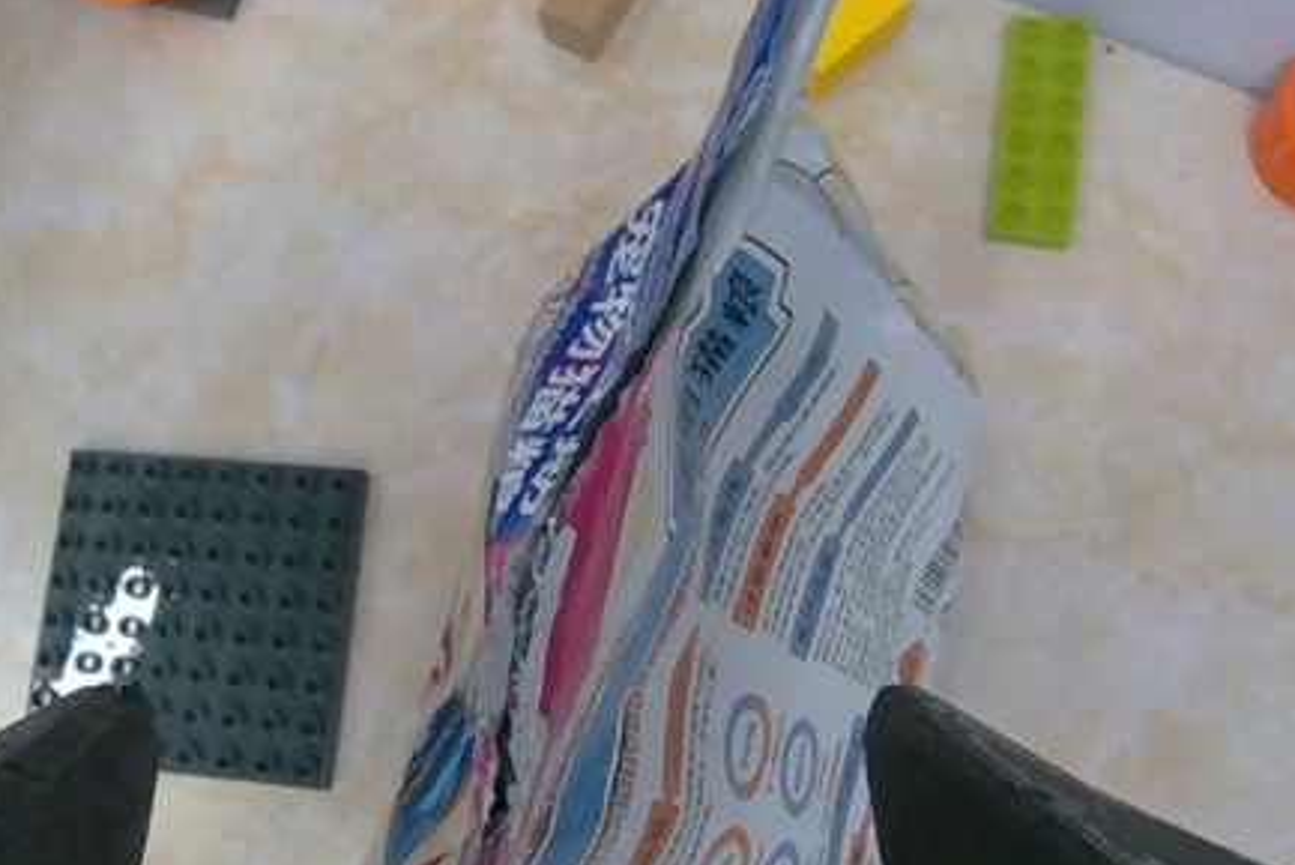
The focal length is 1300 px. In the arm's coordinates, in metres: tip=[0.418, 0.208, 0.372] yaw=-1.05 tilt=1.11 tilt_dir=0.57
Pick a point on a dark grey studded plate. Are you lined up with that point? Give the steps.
Dark grey studded plate: pixel (201, 576)
Spot straight below the gripper: (537, 737)
Error right in the picture ≈ -0.166 m
Error up in the picture ≈ 0.091 m
Picture right, in the arm's axes = (cos(yaw), sin(yaw)) = (cos(-1.05), sin(-1.05)) = (0.498, -0.867)
Picture up, in the arm's axes = (-sin(yaw), cos(yaw)) = (0.867, 0.498)
Move = error right × picture right + error up × picture up = -0.166 × (0.498, -0.867) + 0.091 × (0.867, 0.498) = (-0.004, 0.189) m
Target = tip + move = (0.418, 0.208) + (-0.004, 0.189) = (0.414, 0.397) m
Length of the move = √((-0.004)² + 0.189²) = 0.189 m
Lined up (within 0.02 m)? 0.189 ≥ 0.02, so no
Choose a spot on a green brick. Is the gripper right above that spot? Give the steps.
Green brick: pixel (1030, 216)
Spot straight below the gripper: (537, 737)
Error right in the picture ≈ 0.167 m
Error up in the picture ≈ 0.226 m
Picture right, in the arm's axes = (cos(yaw), sin(yaw)) = (cos(-1.05), sin(-1.05)) = (0.498, -0.867)
Picture up, in the arm's axes = (-sin(yaw), cos(yaw)) = (0.867, 0.498)
Move = error right × picture right + error up × picture up = 0.167 × (0.498, -0.867) + 0.226 × (0.867, 0.498) = (0.279, -0.032) m
Target = tip + move = (0.418, 0.208) + (0.279, -0.032) = (0.697, 0.176) m
Length of the move = √(0.279² + (-0.032)²) = 0.281 m
Lined up (within 0.02 m)? 0.281 ≥ 0.02, so no
